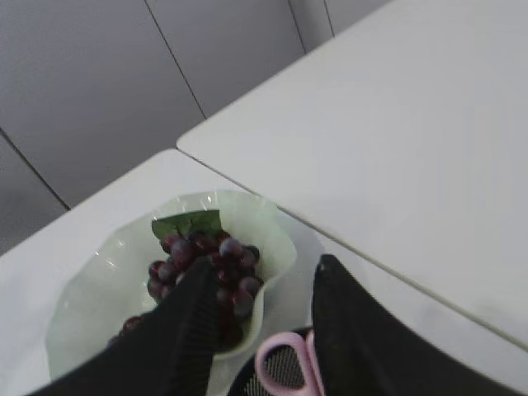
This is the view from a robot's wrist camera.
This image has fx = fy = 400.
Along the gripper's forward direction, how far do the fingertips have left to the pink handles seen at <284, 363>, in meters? 0.036 m
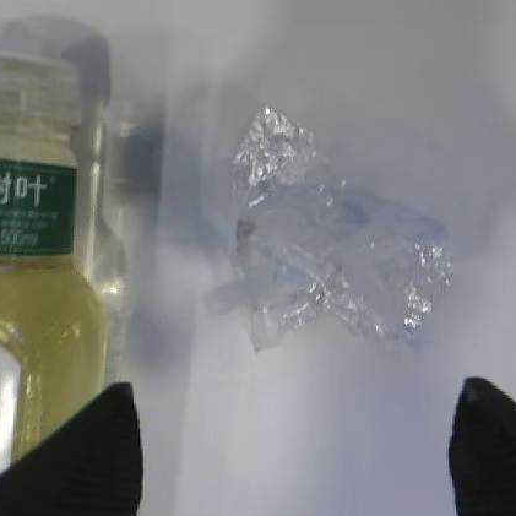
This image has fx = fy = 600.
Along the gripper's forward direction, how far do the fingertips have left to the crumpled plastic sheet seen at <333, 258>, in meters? 0.096 m
